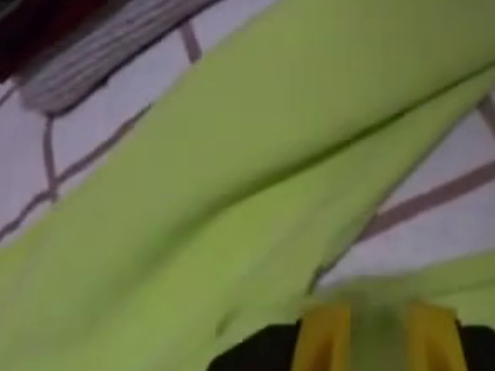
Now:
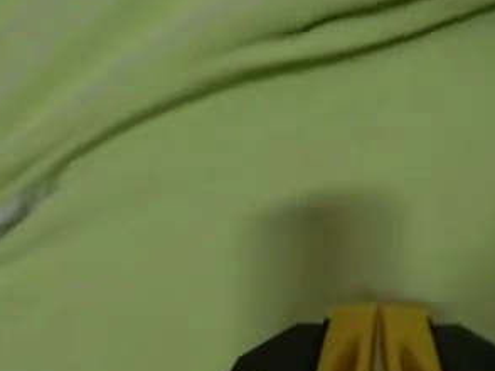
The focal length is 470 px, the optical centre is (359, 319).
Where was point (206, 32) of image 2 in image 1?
out of view
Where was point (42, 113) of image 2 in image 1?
out of view
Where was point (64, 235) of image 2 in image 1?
out of view
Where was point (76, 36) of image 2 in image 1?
out of view
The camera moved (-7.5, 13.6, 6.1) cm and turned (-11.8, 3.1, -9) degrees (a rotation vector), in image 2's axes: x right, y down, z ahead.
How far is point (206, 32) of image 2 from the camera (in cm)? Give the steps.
Same point in image 1: out of view, so can't triangulate
Estimated depth ≈ 23.6 cm
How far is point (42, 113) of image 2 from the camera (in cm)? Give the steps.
Same point in image 1: out of view, so can't triangulate
Estimated depth ≈ 26.2 cm
